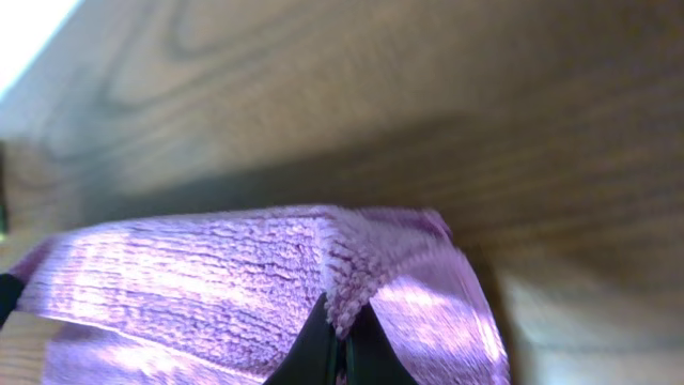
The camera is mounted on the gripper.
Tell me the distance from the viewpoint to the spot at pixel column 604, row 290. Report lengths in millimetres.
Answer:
~104 mm
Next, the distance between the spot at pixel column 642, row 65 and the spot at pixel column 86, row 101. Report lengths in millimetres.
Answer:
~343 mm
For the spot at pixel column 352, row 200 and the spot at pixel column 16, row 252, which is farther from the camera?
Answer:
The spot at pixel column 16, row 252
